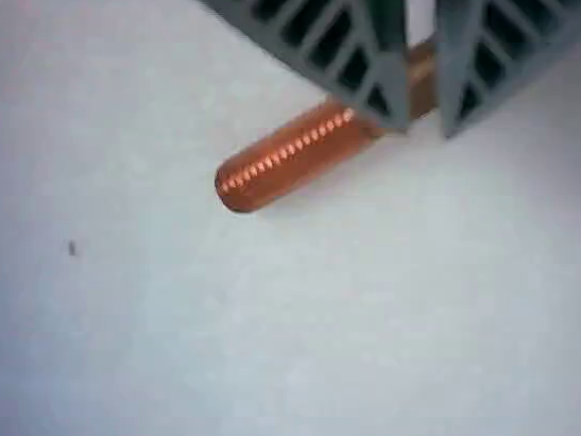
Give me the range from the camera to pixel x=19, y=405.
I'd estimate 13.9 cm.
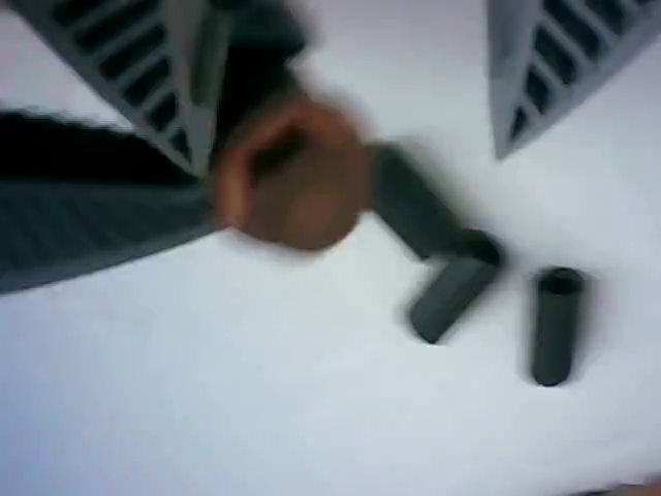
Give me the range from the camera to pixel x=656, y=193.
I'd estimate 34.8 cm.
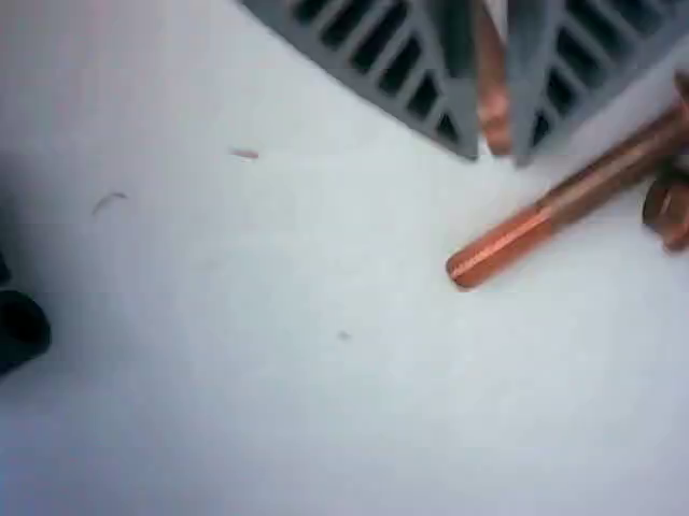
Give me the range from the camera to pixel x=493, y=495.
I'd estimate 22.8 cm.
